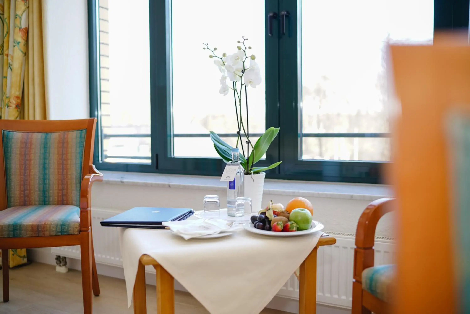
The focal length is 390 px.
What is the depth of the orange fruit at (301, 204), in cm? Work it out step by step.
Opposite edges: (285, 207), (313, 209)
Real span ≈ 9.6 cm
Apparent span = √((313 - 285)² + (209 - 207)²) = 28 px
Distance from the camera = focal length × real span / apparent span = 390 × 9.6 / 28 = 133.7 cm
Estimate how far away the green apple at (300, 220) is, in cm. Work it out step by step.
Opposite edges: (289, 219), (312, 219)
Real span ≈ 7.3 cm
Apparent span = 312 - 289 = 23 px
Distance from the camera = focal length × real span / apparent span = 390 × 7.3 / 23 = 123.8 cm
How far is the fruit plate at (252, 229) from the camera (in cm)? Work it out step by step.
Opposite edges: (244, 229), (323, 227)
Real span ≈ 24.3 cm
Apparent span = √((323 - 244)² + (229 - 227)²) = 79 px
Distance from the camera = focal length × real span / apparent span = 390 × 24.3 / 79 = 120.0 cm
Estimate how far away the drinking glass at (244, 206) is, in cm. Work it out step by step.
Opposite edges: (241, 196), (241, 216)
Real span ≈ 7.6 cm
Apparent span = 216 - 196 = 20 px
Distance from the camera = focal length × real span / apparent span = 390 × 7.6 / 20 = 148.2 cm
